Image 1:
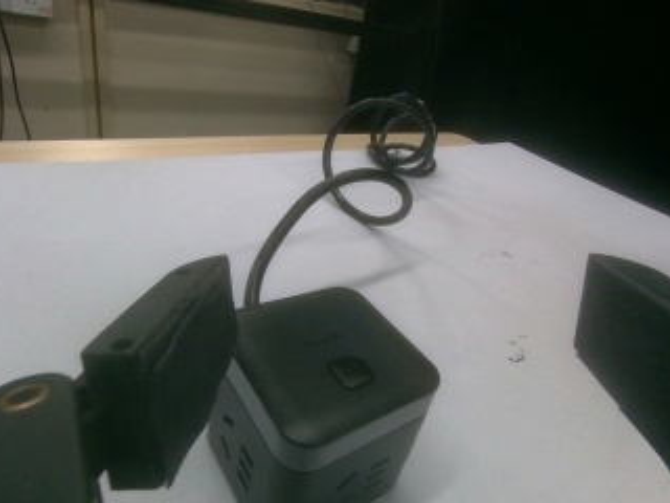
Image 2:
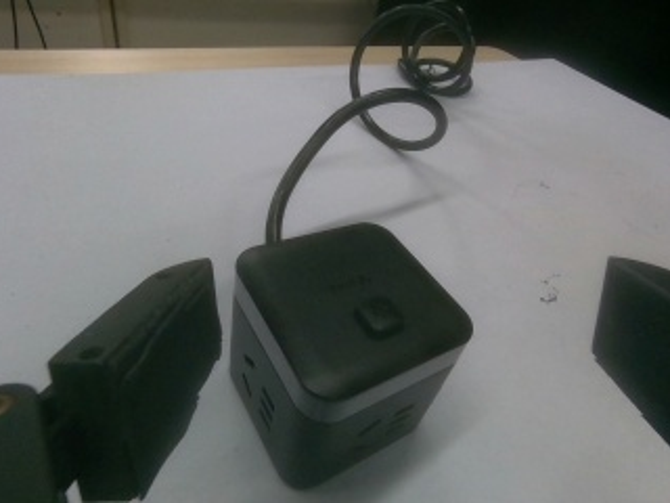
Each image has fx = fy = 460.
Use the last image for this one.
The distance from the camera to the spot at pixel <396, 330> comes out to 13cm.
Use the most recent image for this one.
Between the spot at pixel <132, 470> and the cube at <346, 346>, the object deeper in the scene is the cube at <346, 346>.
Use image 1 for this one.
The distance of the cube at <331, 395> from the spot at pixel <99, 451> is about 8cm.
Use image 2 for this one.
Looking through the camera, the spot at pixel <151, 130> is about 30cm away.
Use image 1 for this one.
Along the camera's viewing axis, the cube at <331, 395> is 14cm out.
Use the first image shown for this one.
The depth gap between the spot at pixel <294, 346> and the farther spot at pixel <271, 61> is 143cm.
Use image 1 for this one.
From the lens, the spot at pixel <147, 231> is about 30cm away.
